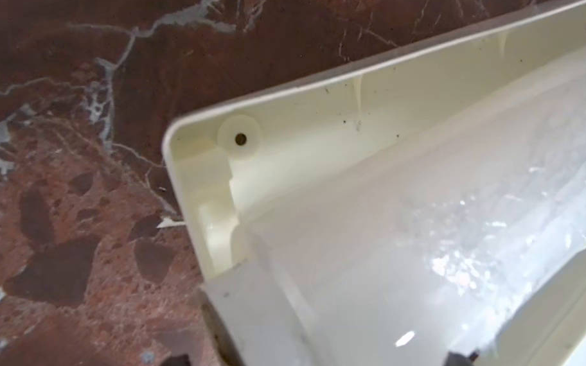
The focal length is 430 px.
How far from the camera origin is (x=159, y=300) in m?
0.182

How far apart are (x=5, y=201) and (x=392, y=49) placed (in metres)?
0.166

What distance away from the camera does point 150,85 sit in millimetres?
168

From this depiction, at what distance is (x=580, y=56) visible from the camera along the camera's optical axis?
13.7 centimetres

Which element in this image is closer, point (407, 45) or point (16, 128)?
point (16, 128)

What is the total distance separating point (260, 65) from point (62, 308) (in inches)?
4.53

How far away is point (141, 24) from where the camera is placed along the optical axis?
163 mm

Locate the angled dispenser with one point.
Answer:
(300, 109)

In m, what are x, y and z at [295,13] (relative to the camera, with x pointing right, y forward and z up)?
(0.001, 0.180, 0.069)

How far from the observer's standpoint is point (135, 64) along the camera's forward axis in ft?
0.542

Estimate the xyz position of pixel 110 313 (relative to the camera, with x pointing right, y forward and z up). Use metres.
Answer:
(-0.070, 0.177, -0.046)

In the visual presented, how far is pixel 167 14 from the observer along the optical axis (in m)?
0.165

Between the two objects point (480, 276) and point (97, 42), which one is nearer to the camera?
point (480, 276)

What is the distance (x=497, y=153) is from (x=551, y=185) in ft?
0.058

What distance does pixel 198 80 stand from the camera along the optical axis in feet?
0.567

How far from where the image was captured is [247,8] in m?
0.174
